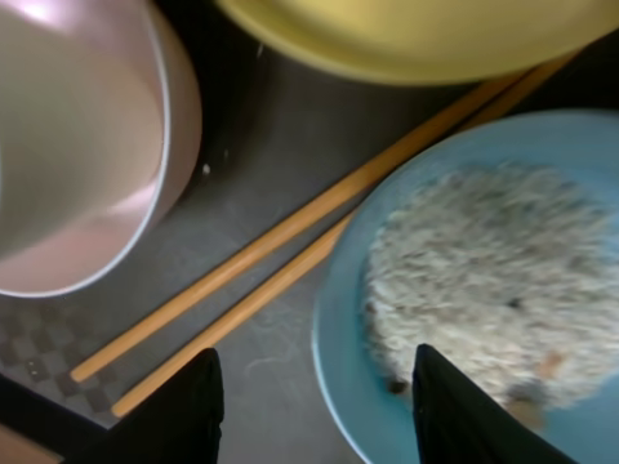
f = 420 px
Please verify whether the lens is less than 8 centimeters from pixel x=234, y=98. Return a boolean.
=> False
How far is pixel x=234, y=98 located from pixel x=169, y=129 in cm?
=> 4.7 centimeters.
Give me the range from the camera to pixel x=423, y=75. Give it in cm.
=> 12.6 centimeters.
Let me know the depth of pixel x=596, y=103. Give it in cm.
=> 13.2 centimeters.
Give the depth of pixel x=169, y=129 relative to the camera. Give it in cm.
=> 11.4 centimeters.
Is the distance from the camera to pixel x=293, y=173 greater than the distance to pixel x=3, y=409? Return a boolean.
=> False
